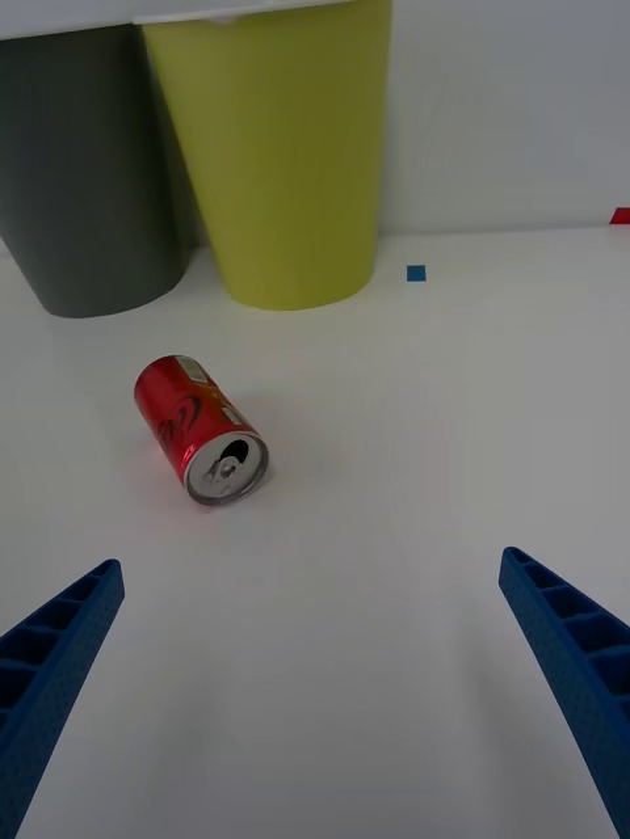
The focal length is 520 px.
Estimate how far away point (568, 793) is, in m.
0.187
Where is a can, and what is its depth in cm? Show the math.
Position in the image: (213, 450)
Edge pixels: (164, 452), (233, 406)
Apparent size = √((233 − 164)² + (452 − 406)²) = 83 px
Physical size ≈ 4.8 cm
Depth = focal length × physical size ÷ apparent size = 520 × 4.8 ÷ 83 = 30.1 cm
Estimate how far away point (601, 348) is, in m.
0.403
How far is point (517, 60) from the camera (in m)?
0.493
